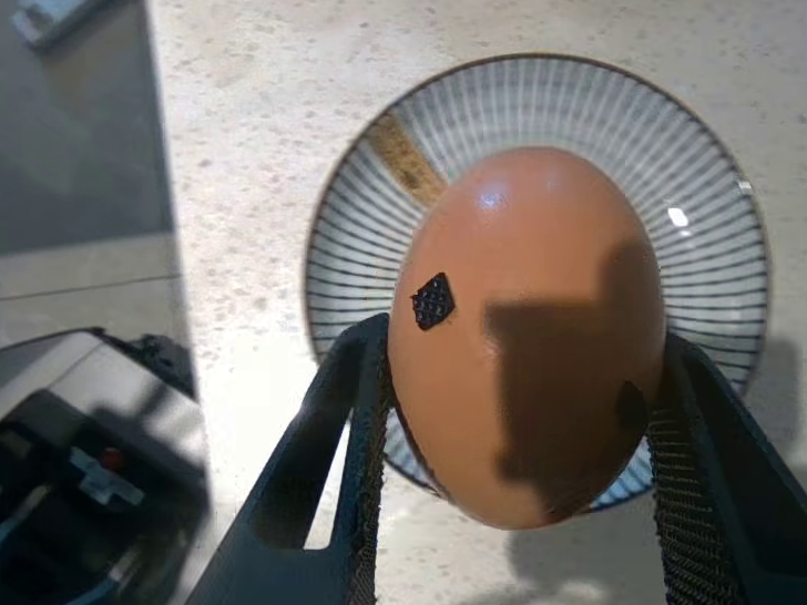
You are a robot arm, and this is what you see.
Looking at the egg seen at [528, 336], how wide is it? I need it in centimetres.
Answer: roughly 4.2 cm
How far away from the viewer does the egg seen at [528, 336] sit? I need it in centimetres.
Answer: roughly 9.5 cm
